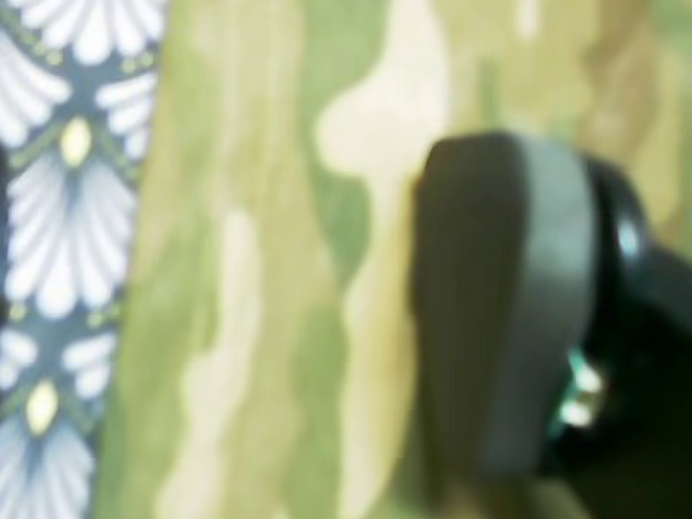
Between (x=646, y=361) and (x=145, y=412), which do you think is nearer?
(x=646, y=361)

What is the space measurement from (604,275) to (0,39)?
0.095 meters

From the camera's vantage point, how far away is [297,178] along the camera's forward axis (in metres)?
0.124

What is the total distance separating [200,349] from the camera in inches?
4.63

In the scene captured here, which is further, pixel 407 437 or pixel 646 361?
pixel 407 437

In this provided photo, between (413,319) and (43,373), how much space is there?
0.182ft

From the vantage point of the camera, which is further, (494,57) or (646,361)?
(494,57)

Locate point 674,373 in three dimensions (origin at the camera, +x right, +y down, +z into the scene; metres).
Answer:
(0.029, 0.010, 0.080)

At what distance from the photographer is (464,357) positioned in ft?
0.306

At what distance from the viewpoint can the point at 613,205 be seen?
0.279 feet

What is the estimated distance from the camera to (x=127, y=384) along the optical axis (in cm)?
11.5

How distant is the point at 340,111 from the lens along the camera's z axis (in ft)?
0.416

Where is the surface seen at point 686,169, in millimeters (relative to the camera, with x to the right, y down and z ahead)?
(51, -14, 134)

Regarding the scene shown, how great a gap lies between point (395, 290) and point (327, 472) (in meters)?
0.028

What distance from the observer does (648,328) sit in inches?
3.22

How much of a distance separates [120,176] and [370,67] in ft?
0.140

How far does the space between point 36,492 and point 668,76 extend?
116 mm

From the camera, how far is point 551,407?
0.287 feet

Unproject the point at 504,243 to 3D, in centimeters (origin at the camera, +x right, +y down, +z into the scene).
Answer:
(1.6, -0.2, 8.6)

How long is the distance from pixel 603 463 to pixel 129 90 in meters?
0.084

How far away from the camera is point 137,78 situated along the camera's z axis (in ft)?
0.405
